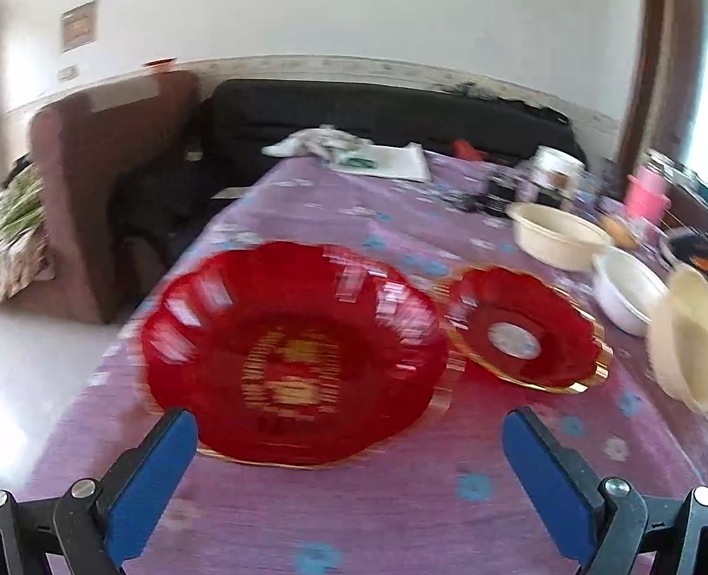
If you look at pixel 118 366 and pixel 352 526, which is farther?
pixel 118 366

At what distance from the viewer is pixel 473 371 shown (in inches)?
10.47

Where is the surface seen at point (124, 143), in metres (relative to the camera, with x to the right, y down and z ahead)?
(-0.891, -0.576, 1.130)

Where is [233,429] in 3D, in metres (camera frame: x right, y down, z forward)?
(-0.071, 0.083, 0.194)

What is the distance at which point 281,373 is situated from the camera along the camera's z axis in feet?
0.782

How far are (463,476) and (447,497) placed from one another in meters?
0.019

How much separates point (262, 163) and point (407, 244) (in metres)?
1.313

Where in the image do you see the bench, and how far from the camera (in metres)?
[411, 542], 0.154 metres

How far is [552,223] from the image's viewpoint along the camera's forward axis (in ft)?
1.511

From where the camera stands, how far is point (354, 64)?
1.558m

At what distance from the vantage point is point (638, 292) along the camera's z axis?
36.4 centimetres

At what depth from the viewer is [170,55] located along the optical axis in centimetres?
150.9

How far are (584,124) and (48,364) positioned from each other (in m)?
2.828

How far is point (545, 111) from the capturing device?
1528mm

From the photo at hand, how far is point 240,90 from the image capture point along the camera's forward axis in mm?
1467

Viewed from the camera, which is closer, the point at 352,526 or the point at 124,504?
the point at 124,504

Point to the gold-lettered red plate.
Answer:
(292, 353)

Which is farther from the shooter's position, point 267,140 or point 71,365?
point 267,140

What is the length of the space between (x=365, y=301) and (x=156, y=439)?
212mm
